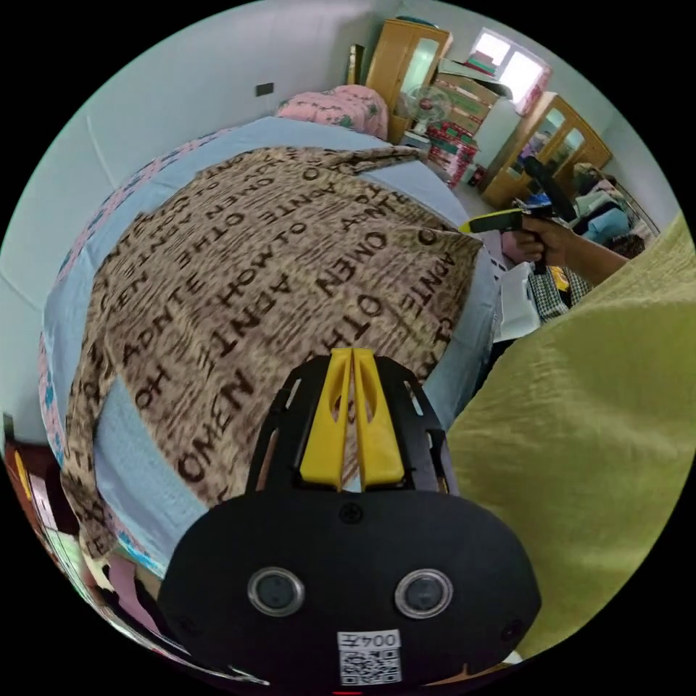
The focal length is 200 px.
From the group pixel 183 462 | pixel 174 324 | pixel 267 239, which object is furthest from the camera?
pixel 267 239

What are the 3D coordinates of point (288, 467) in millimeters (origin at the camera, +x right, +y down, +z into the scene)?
(-21, 39, 62)

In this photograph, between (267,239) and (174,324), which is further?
(267,239)

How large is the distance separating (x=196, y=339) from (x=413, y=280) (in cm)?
43.4

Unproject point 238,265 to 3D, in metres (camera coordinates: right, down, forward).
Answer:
(-0.220, -0.175, 0.352)

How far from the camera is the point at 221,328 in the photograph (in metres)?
0.31

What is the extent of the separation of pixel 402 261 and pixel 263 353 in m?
0.34

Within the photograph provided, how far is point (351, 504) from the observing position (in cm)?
4.9

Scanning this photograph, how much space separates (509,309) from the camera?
4.391 feet

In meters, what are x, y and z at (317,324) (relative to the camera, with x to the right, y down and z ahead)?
(-0.053, -0.050, 0.345)

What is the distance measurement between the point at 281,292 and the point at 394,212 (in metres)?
0.37

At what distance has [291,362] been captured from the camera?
320 millimetres

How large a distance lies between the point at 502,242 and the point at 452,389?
3.28m

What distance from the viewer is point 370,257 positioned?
0.40 m

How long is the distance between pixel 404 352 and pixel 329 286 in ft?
0.59

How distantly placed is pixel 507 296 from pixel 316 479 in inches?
78.72

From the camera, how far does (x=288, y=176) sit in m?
0.44

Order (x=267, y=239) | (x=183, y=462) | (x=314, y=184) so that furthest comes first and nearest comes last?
(x=314, y=184) → (x=267, y=239) → (x=183, y=462)

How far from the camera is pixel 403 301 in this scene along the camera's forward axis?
381 millimetres

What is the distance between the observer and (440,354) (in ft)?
1.19

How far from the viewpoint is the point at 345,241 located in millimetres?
402

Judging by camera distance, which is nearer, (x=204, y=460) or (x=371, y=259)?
(x=204, y=460)

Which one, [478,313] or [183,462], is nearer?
[183,462]
